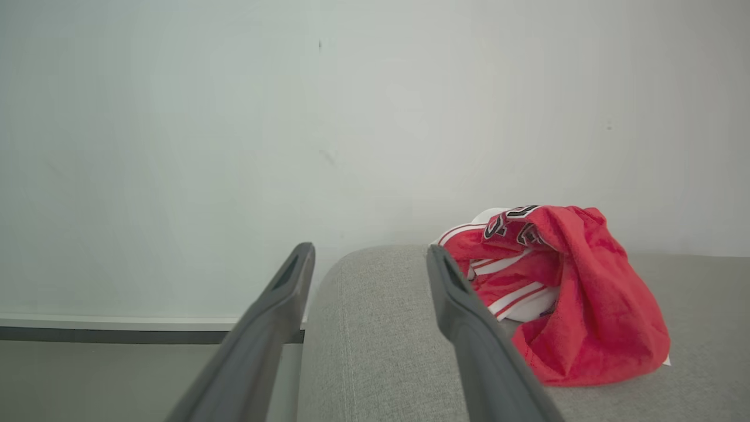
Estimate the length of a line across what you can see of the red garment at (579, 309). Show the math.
Actual size ≈ 15.3 cm
Endpoints: (507, 211), (630, 378)
Apparent size = √((630 − 507)² + (378 − 211)²) = 207 px
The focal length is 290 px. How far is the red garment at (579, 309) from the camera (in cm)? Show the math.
Depth = focal length × actual size ÷ apparent size = 290 × 15.3 ÷ 207 = 21.4 cm
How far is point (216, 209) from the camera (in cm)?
49.2
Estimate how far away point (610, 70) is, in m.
0.48
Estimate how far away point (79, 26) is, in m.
0.35
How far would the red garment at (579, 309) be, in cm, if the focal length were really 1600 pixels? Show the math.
Depth = focal length × actual size ÷ apparent size = 1600 × 15.3 ÷ 207 = 118.3 cm
